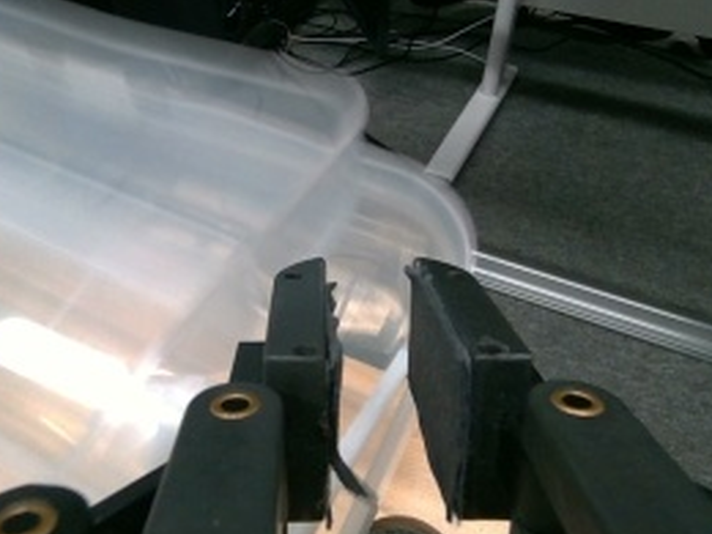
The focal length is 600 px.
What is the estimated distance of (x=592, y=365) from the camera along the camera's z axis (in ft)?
3.43

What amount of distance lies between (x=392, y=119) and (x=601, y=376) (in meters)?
0.79

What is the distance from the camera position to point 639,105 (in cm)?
150.4

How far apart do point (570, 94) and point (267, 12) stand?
832 millimetres

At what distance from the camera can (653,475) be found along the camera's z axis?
0.204 feet

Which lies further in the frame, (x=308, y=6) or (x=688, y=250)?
(x=308, y=6)

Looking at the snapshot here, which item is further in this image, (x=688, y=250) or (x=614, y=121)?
(x=614, y=121)

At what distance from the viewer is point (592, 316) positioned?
3.641ft

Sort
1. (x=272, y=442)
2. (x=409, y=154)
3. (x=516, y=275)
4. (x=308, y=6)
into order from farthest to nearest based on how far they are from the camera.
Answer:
(x=308, y=6)
(x=409, y=154)
(x=516, y=275)
(x=272, y=442)

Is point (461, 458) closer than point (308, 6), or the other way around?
point (461, 458)

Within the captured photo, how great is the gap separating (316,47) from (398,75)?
0.27 m

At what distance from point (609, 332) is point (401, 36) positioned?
0.98m

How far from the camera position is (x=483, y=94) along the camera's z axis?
1499 mm

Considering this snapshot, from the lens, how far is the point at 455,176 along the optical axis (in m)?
1.34

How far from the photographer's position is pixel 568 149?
1.40m

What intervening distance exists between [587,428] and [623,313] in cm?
114.1

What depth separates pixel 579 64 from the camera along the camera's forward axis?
5.293ft

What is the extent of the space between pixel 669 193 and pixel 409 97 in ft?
2.11

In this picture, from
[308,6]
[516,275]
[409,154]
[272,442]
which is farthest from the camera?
[308,6]

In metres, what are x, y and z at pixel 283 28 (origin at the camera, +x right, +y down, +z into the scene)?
(-0.205, -0.668, 1.655)

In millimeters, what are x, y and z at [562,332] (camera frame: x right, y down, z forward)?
(367, 118, 1088)

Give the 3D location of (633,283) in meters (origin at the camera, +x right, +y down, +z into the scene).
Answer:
(0.523, 0.031, 1.157)

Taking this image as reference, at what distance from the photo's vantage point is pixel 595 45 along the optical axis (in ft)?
5.49
